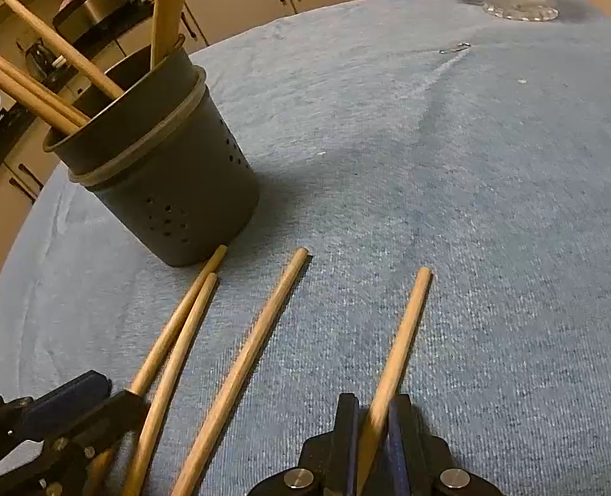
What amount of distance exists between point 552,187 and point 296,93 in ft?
0.640

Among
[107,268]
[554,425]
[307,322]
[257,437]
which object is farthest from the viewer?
[107,268]

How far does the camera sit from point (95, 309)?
21.1 cm

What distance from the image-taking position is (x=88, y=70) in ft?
0.518

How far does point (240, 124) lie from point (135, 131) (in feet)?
0.478

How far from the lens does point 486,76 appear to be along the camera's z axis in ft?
0.698

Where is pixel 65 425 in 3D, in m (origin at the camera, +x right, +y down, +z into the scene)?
(-0.099, 0.063, 0.114)

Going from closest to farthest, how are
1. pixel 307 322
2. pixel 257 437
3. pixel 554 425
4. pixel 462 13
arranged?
pixel 554 425 → pixel 257 437 → pixel 307 322 → pixel 462 13

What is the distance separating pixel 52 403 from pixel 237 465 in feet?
0.304

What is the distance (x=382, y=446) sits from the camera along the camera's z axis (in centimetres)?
11.0

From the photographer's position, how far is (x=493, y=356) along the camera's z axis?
114mm

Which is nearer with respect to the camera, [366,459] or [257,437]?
[366,459]

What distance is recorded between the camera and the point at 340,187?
18.9 cm

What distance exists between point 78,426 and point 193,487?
5.2 cm

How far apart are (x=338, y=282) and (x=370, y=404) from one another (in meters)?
0.054

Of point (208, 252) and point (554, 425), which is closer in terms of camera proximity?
point (554, 425)

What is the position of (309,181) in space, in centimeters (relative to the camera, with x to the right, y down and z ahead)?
(0.2, -3.6, 20.0)

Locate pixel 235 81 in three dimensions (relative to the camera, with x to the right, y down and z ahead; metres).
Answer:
(-0.071, -0.159, 0.331)

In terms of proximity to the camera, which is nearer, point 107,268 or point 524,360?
point 524,360

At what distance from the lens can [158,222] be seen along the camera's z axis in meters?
0.169

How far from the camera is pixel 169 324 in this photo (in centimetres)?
17.1

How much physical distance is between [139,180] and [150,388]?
0.094 m

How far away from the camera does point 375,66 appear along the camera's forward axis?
259mm
